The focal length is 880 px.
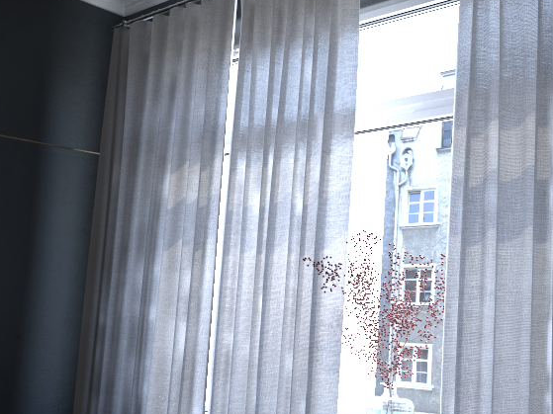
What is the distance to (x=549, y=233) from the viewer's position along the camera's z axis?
256 cm

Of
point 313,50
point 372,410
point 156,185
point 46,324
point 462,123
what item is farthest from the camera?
point 46,324

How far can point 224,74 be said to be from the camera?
3846 mm

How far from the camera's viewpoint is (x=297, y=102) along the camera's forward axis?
345 cm

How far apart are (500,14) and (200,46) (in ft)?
5.12

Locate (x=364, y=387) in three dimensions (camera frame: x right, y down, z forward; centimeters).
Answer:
(35, 72, 347)

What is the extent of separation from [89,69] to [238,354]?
1.94 meters

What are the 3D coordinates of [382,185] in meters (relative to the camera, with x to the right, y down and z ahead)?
(0.43, -0.09, 3.58)

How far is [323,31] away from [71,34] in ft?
5.54

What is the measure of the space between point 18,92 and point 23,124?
0.15 m

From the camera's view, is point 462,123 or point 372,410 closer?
point 462,123

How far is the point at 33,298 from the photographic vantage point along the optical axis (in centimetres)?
425

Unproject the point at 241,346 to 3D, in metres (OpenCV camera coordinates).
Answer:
(-0.13, 0.54, 3.40)

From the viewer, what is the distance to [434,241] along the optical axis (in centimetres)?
335

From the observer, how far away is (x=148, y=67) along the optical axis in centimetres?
427

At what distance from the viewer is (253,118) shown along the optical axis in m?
3.55

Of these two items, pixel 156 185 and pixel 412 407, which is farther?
pixel 156 185

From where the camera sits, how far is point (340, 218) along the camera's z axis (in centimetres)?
319

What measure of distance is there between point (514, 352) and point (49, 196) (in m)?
2.60

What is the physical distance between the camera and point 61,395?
4.32 meters

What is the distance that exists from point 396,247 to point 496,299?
86 centimetres

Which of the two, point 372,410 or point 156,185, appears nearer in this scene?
point 372,410

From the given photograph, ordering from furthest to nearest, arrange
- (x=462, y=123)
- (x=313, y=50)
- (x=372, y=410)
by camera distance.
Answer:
1. (x=313, y=50)
2. (x=372, y=410)
3. (x=462, y=123)
